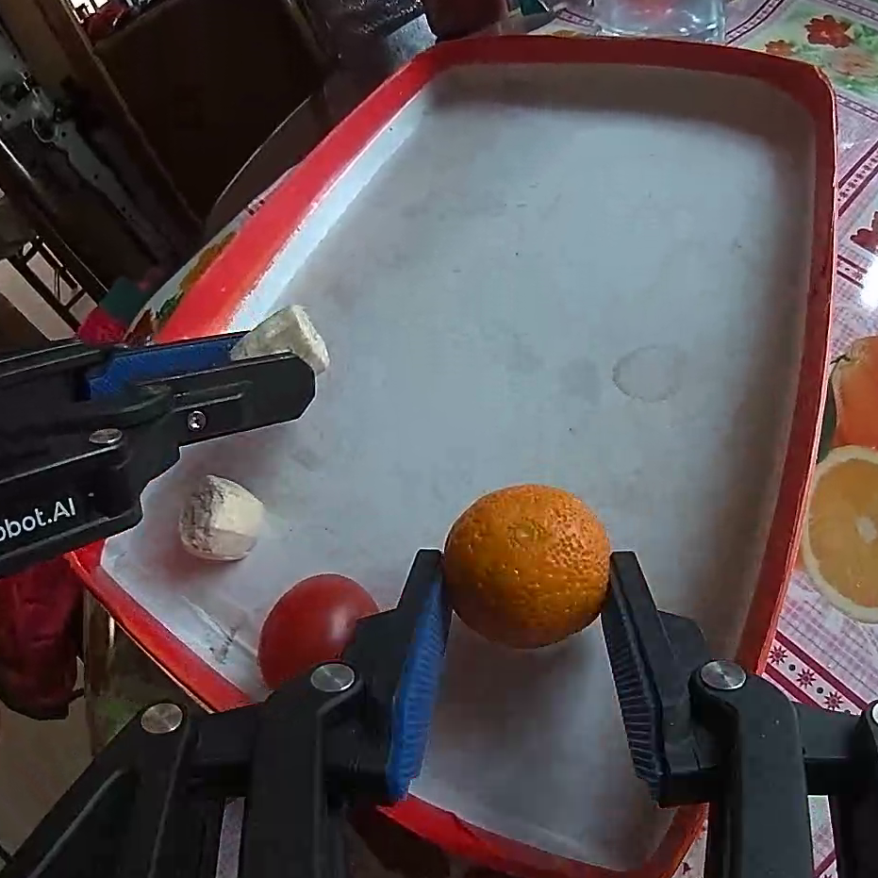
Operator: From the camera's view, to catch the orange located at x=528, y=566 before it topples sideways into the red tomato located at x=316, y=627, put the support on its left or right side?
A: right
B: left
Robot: B
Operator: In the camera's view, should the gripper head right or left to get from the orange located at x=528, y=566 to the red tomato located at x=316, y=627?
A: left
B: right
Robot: A
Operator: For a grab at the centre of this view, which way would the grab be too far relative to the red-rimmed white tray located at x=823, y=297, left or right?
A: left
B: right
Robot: A
